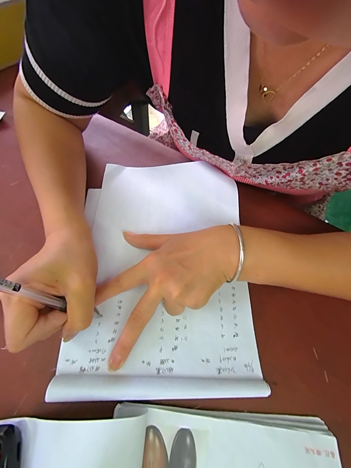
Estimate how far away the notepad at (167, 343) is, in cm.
25.6
